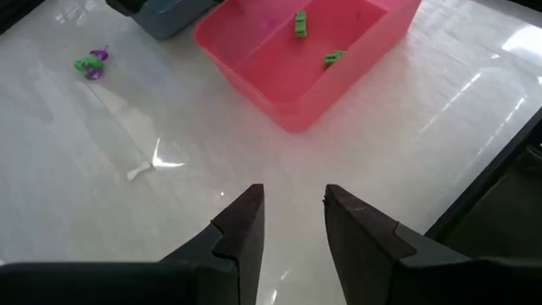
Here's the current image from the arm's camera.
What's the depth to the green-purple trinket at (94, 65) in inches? 14.3 inches
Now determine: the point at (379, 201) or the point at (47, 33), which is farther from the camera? The point at (47, 33)
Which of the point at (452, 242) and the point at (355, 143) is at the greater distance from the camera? The point at (355, 143)
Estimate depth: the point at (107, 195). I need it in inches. 11.6 inches
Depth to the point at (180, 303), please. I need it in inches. 1.5 inches
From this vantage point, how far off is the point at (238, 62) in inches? 12.5 inches
